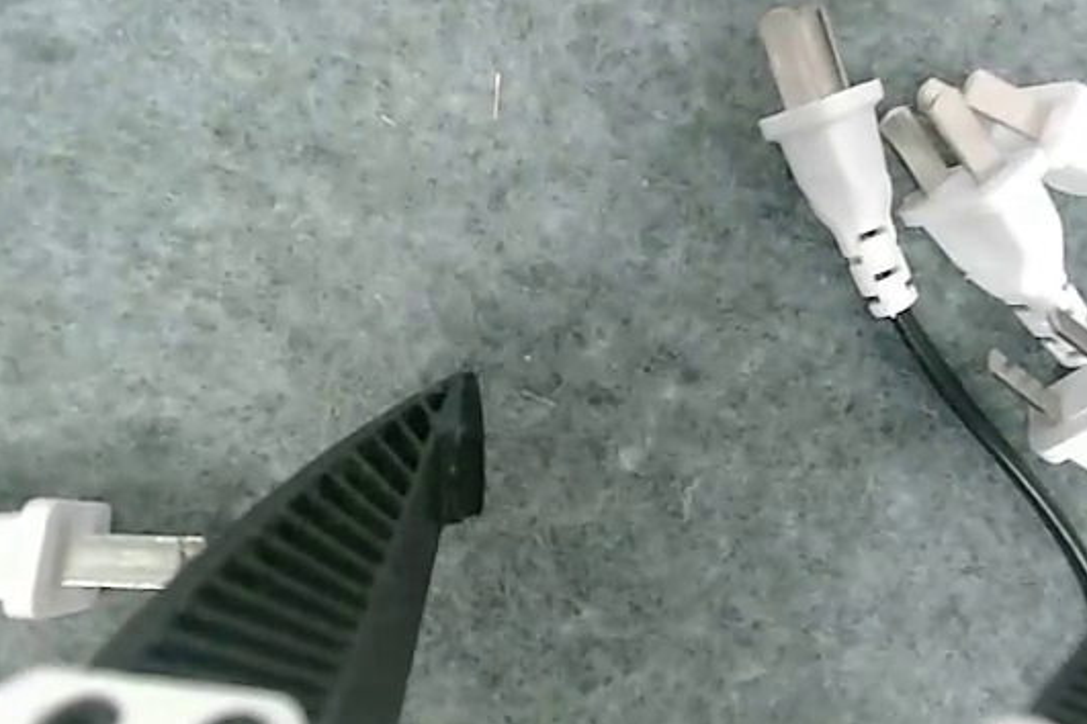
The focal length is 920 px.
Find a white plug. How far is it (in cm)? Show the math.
Position in the image: (989, 211)
Edges: (959, 266), (1043, 173)
Size in the image = sqrt((1043 - 959)^2 + (266 - 173)^2) = 125 px
Actual size ≈ 2.1 cm
Depth = focal length * actual size / size in the image = 920 * 2.1 / 125 = 15.5 cm
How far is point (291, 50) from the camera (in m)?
0.16
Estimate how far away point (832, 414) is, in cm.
15.8
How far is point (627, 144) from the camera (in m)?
0.16
